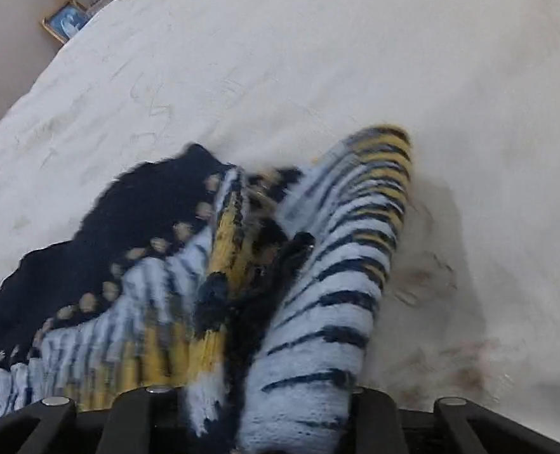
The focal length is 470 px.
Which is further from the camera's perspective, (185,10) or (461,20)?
(185,10)

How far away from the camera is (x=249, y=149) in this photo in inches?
10.40

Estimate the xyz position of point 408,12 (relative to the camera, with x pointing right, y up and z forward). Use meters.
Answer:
(0.085, 0.141, 0.282)

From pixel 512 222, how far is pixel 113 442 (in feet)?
0.475

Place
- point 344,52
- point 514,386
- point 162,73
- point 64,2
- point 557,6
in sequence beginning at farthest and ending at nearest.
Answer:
point 64,2 > point 162,73 > point 344,52 > point 557,6 > point 514,386

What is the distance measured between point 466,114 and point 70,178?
0.321 meters

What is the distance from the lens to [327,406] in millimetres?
88

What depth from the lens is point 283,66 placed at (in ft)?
1.021

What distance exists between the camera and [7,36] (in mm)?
1236

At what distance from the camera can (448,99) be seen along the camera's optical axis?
0.210 metres

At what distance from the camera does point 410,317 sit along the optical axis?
151mm

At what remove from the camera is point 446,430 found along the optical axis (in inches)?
3.15

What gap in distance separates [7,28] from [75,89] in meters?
0.997

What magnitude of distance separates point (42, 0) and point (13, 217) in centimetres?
126.4

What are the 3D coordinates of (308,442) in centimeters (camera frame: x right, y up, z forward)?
(0.6, -4.2, 8.6)

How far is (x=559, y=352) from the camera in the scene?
0.391 ft

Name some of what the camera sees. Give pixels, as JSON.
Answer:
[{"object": "sweater", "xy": [310, 288]}]

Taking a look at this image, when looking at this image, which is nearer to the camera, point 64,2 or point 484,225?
point 484,225
